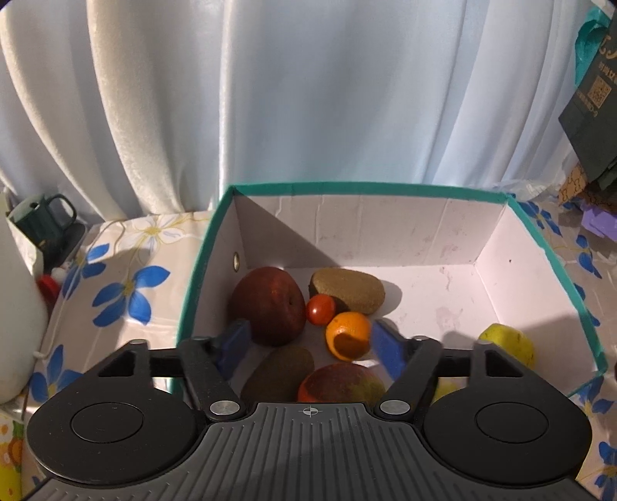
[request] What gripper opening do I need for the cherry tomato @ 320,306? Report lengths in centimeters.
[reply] Around 2.4 cm
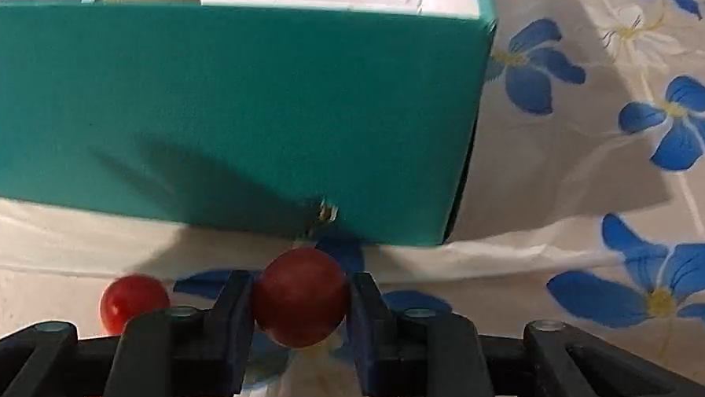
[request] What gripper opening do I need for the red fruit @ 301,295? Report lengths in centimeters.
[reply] Around 2.3 cm
